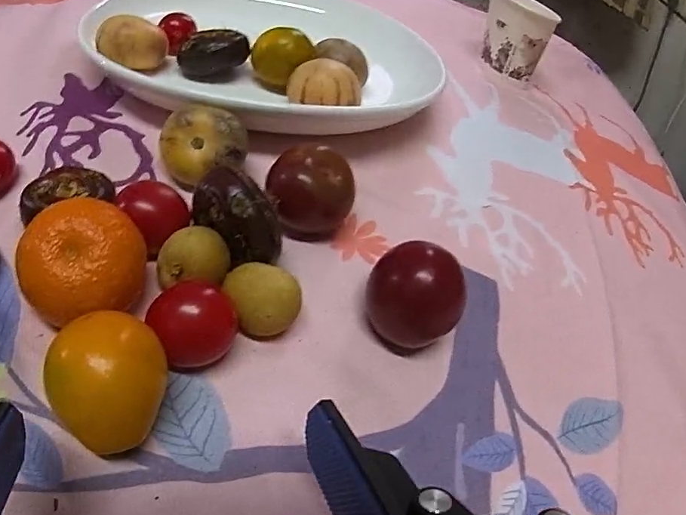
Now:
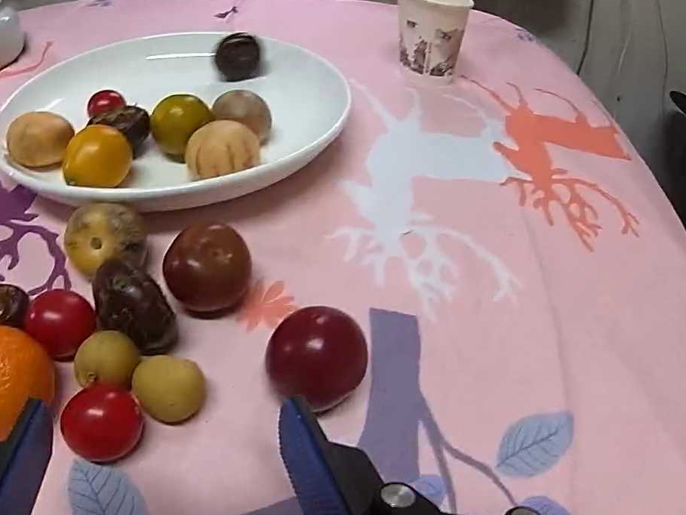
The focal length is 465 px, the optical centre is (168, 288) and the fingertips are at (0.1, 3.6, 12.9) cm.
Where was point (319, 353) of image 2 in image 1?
[429, 285]
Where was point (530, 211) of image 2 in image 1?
[593, 217]
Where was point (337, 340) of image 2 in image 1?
[445, 276]
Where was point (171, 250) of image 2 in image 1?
[278, 163]
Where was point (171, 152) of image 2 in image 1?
[271, 81]
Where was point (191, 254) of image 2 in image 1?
[301, 168]
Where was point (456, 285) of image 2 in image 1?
[530, 263]
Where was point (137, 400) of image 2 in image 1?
[232, 305]
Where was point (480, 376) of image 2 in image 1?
[548, 350]
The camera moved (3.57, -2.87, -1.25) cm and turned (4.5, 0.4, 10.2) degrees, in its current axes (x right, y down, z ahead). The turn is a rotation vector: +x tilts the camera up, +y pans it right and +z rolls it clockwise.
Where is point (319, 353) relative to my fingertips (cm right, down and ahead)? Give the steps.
Match in image 1: (429, 285)
Lens distortion: too large to triangulate
Estimated depth ≈ 15.6 cm
Right of the camera ≈ 5.3 cm
Down from the camera ≈ 2.3 cm
From the fingertips = (right, down, depth) − fingertips = (5.3, 2.3, 15.6) − (0.1, 3.6, 12.9) = (5.2, -1.3, 2.7) cm
If I closed now, would that point be between the fingertips? no
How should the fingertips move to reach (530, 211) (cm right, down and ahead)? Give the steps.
Match in image 1: (593, 217)
Lens distortion: too large to triangulate
Estimated depth ≈ 21.5 cm
Right of the camera ≈ 21.8 cm
Down from the camera ≈ -4.6 cm
From the fingertips = (right, down, depth) − fingertips = (21.8, -4.6, 21.5) − (0.1, 3.6, 12.9) = (21.7, -8.2, 8.6) cm
If I closed now, would that point be between the fingertips? no
